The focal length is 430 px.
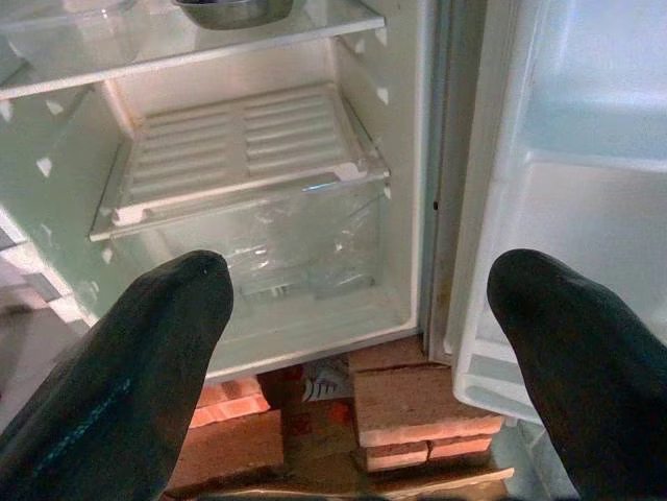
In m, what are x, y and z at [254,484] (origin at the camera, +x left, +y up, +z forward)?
(0.132, -0.386, 0.698)

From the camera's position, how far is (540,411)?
84mm

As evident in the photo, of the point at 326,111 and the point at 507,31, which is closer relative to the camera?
the point at 507,31

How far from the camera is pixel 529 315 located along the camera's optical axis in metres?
0.085

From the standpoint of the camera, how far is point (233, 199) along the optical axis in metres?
0.527

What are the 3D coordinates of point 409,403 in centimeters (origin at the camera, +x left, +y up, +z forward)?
(-11.0, -22.4, 62.5)

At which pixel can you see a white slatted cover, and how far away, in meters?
[241,147], 0.575 meters

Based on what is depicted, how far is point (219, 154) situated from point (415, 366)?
0.430m

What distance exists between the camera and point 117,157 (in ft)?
2.079

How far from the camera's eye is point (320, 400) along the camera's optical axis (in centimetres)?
83.2

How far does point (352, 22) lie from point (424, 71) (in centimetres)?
10.4

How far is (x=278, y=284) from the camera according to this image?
0.674m

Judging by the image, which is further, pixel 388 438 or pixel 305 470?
pixel 305 470

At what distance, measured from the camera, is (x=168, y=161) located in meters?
0.575

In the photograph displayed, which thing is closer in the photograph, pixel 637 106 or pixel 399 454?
pixel 637 106

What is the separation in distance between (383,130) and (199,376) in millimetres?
480

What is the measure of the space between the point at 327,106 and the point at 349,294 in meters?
0.299

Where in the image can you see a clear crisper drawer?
(281, 245)

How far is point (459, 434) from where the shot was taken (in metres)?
0.630
